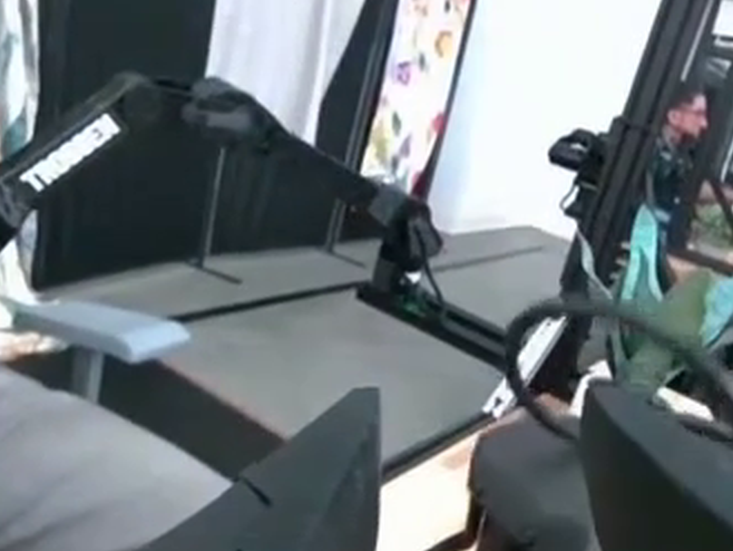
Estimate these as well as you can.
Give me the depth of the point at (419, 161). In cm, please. Around 440.5 centimeters.
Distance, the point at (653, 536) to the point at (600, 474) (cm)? Around 1.7 centimeters.
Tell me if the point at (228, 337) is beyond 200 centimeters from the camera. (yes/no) Yes.
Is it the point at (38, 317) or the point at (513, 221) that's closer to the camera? The point at (38, 317).
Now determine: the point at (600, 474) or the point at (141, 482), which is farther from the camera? The point at (141, 482).
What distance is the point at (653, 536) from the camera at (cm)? Around 7.8 centimeters.
